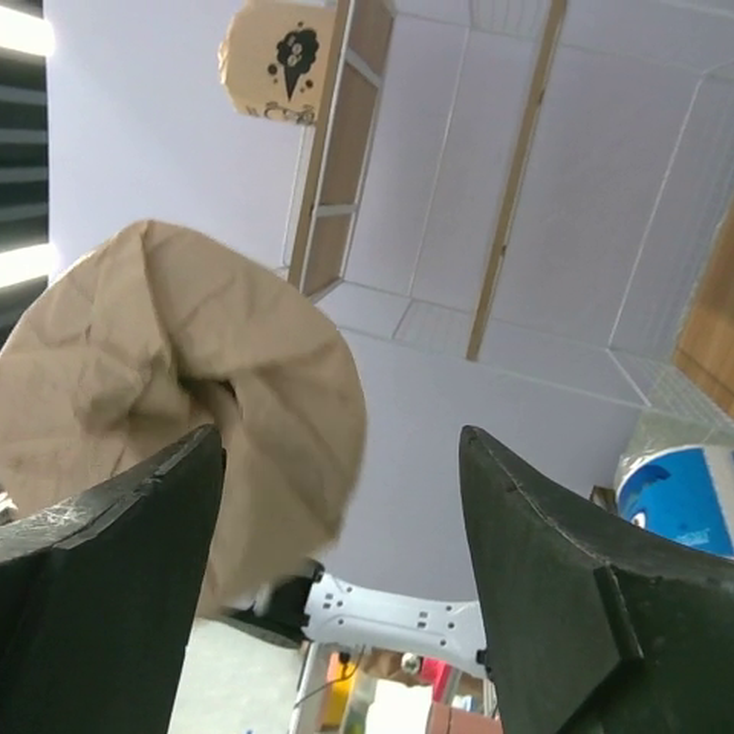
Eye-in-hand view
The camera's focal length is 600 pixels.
Operator: Estimate the left/right move needed to align the gripper with the kraft-brown paper towel roll at (162, 312). Reply in plain English.
Robot: It comes to 4.8 cm left.
Operator: How far must the end effector move forward until its tips are level with the kraft-brown paper towel roll at (162, 312)? Reply in plain English.
Robot: The kraft-brown paper towel roll at (162, 312): 3.2 cm.
